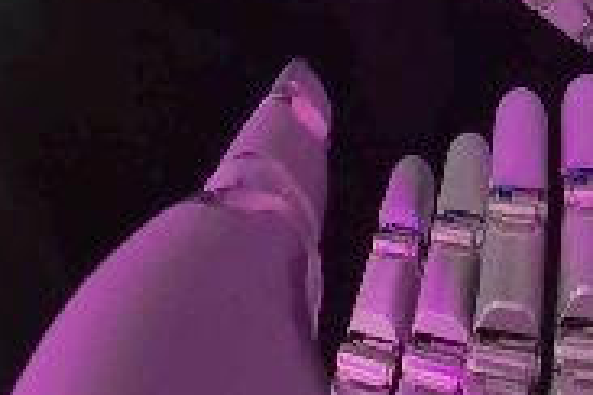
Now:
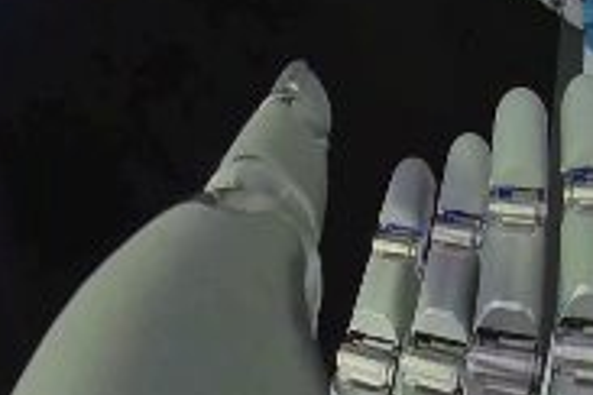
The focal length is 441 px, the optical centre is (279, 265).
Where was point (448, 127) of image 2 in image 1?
hidden
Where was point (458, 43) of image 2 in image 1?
[508, 57]
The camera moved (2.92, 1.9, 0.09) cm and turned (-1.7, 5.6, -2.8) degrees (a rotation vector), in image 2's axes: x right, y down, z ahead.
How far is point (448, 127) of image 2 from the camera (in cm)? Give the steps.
Same point in image 1: hidden, so can't triangulate
Depth by eye: about 65.5 cm
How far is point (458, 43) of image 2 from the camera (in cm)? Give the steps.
Same point in image 1: (508, 57)
Lens distortion: too large to triangulate
Depth by eye: about 67.5 cm
